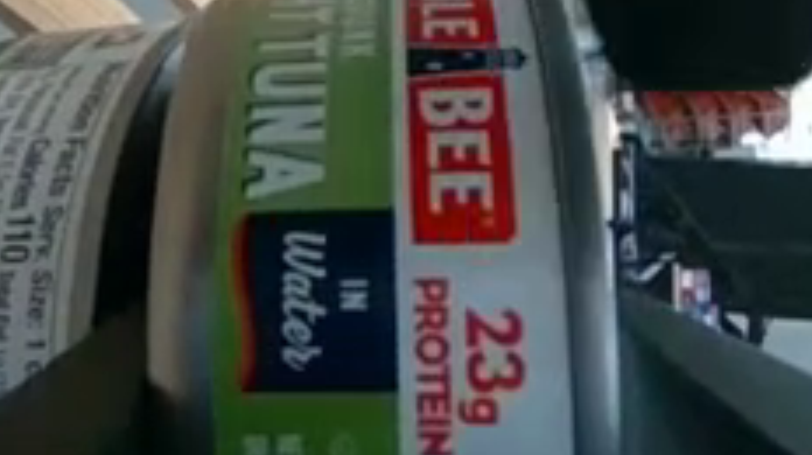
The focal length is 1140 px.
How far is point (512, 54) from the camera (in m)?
0.096
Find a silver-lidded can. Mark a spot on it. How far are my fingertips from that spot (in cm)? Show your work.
Where the fingertips would meet: at (369, 353), depth ≈ 10.9 cm
Silver-lidded can: at (383, 246), depth ≈ 8.8 cm
Ahead = object depth - fingertip depth = 8.8 - 10.9 = -2.1 cm
Right of the fingertips ≈ -0.1 cm
Down from the fingertips ≈ -1.2 cm
Total distance = √(ahead² + right² + down²) = √((-2.1)² + (-0.1)² + (-1.2)²) = 2.4 cm
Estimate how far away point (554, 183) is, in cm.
9.0
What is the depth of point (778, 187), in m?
3.670
